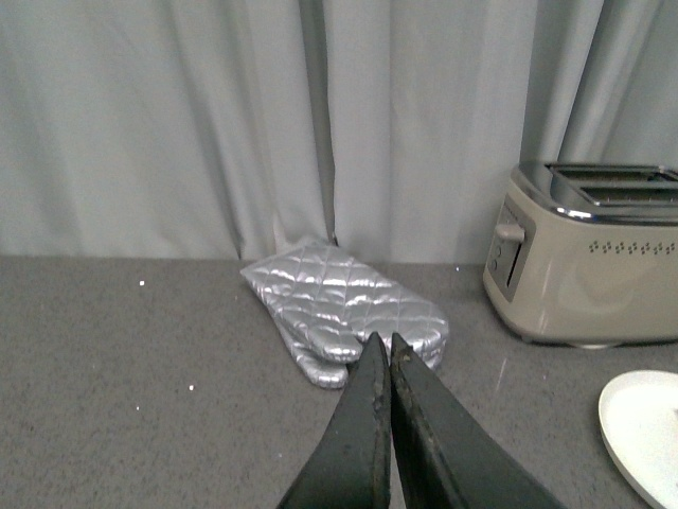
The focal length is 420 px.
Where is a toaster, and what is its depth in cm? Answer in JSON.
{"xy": [580, 273], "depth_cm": 45.5}
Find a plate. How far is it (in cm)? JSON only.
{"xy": [639, 402], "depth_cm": 44.3}
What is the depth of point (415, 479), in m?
0.074
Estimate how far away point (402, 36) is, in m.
0.513
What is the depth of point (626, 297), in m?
0.469
